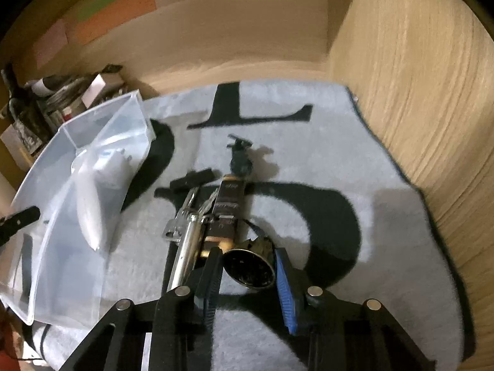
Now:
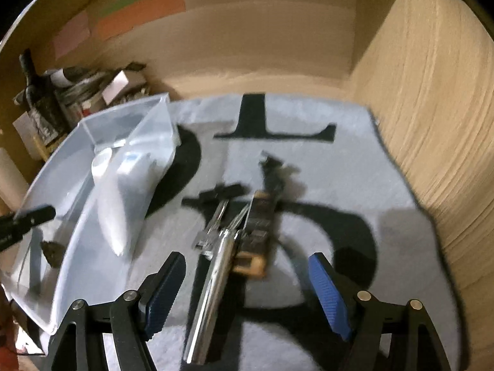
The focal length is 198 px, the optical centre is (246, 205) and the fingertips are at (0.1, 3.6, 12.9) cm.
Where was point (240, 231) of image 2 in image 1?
[207, 215]
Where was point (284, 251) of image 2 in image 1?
[255, 233]
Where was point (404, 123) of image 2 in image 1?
[383, 94]
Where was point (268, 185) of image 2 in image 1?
[235, 166]
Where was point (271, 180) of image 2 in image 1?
[239, 162]
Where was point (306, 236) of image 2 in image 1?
[280, 216]
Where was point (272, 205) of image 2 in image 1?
[242, 187]
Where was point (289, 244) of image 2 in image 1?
[261, 225]
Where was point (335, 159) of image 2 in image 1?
[311, 137]
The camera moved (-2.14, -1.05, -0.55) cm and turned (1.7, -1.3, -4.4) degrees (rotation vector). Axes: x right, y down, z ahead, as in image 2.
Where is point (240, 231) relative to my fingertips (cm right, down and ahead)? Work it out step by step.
In image 1: (207, 215)
Lens distortion: small
With the camera's turn undone = (207, 215) rotated by (-1.7, 1.3, 4.4) degrees = (211, 218)
Shift in x = 211 - 240 = -29 px
Pixels from centre = 211 - 246 = -35 px
Depth = (focal length · move right - pixels from centre · move ahead) / shift = (198 · (-2.14) - (-35) · (-0.55)) / (-29) = (-423.72 - 19.25) / (-29) = -442.97 / (-29) = 15.3 cm
Right of the camera = (x - centre x) · depth / focal length = (240 - 246) · 15.3 / 198 = -0.5 cm
Down from the camera = (y - centre y) · depth / focal length = (231 - 205) · 15.3 / 198 = 2.0 cm
From the fingertips = (right, down, depth) - fingertips = (-0.5, 2.0, 15.3) - (0.1, 3.6, 12.9) = (-0.6, -1.6, 2.4) cm
Between the fingers? no
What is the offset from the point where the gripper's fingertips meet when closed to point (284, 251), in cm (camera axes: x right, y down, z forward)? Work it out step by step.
In image 1: (255, 233)
Lens distortion: small
With the camera's turn undone = (255, 233) rotated by (-1.7, 1.3, 4.4) degrees = (257, 240)
Shift in x = 257 - 284 = -27 px
Pixels from centre = 257 - 246 = 11 px
Depth = (focal length · move right - pixels from centre · move ahead) / shift = (198 · (-2.14) - 11 · (-0.55)) / (-27) = (-423.72 - (-6.05)) / (-27) = -417.67 / (-27) = 15.5 cm
Right of the camera = (x - centre x) · depth / focal length = (284 - 246) · 15.5 / 198 = 3.0 cm
Down from the camera = (y - centre y) · depth / focal length = (251 - 205) · 15.5 / 198 = 3.6 cm
From the fingertips = (right, down, depth) - fingertips = (3.0, 3.6, 15.5) - (0.1, 3.6, 12.9) = (2.9, 0.0, 2.6) cm
Between the fingers? no
